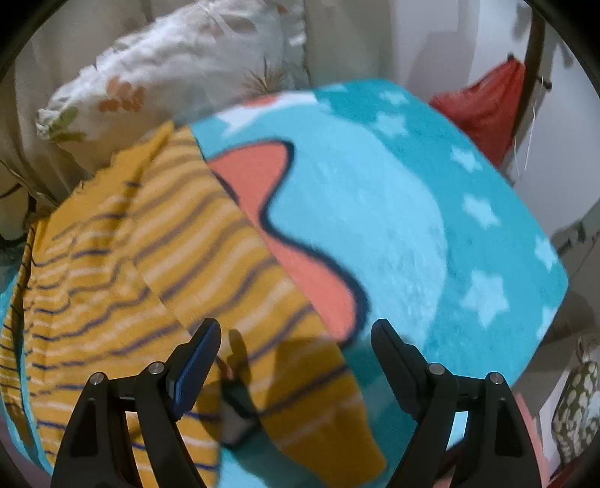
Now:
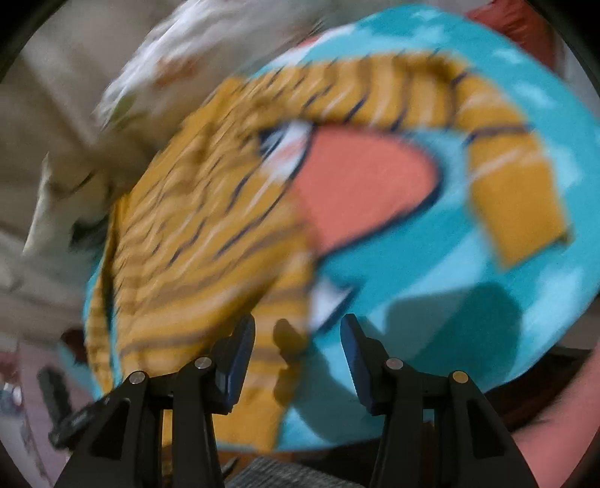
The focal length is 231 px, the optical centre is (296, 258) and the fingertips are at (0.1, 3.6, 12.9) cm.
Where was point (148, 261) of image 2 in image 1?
[58, 315]
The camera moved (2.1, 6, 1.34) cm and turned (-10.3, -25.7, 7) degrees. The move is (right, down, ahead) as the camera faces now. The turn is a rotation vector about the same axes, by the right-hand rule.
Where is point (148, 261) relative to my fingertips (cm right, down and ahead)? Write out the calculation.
Same point in image 1: (58, 315)
Lens distortion: too large to triangulate
Depth by eye: about 26.8 cm
Right of the camera: about -20.3 cm
Down from the camera: about 0.5 cm
From the fingertips = (right, down, depth) - fingertips = (-20.3, 0.5, 26.8) - (0.1, 3.6, 12.9) = (-20.4, -3.1, 13.9) cm
If I closed now, would that point be between the fingertips? no
